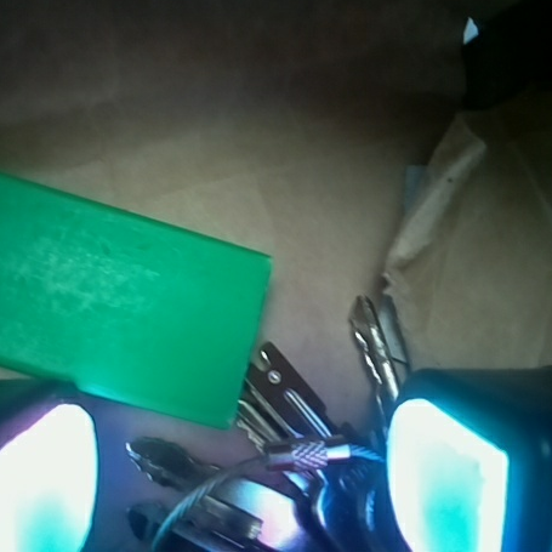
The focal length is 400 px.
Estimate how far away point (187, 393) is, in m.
0.06
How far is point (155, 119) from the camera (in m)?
0.08
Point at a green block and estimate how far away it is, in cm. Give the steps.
Location: (9, 272)
Endpoints: (41, 375), (94, 202)
Size in the image = sqrt((94 - 41)**2 + (375 - 202)**2) = 181 px
True size ~ 2.8 cm
Distance = focal length * true size / size in the image = 400 * 2.8 / 181 = 6.2 cm
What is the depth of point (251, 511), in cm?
6.9
